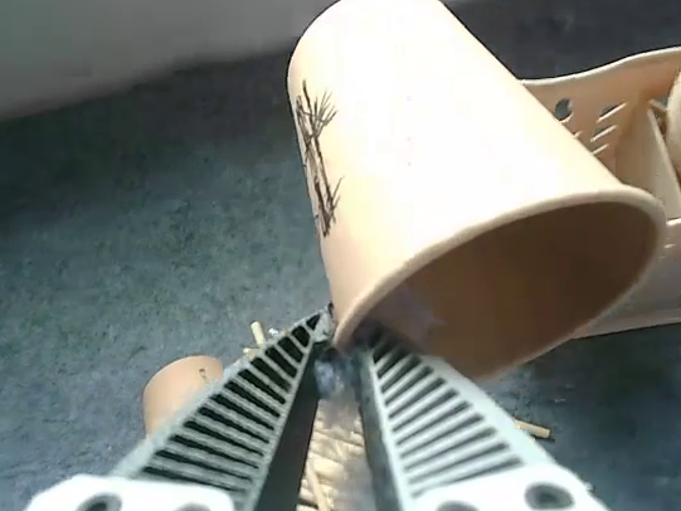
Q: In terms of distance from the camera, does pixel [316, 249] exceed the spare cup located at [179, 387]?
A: Yes
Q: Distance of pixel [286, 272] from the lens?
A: About 39.7 cm
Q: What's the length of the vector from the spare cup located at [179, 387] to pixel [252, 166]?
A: About 18.6 cm
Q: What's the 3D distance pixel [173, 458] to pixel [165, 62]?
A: About 46.4 cm
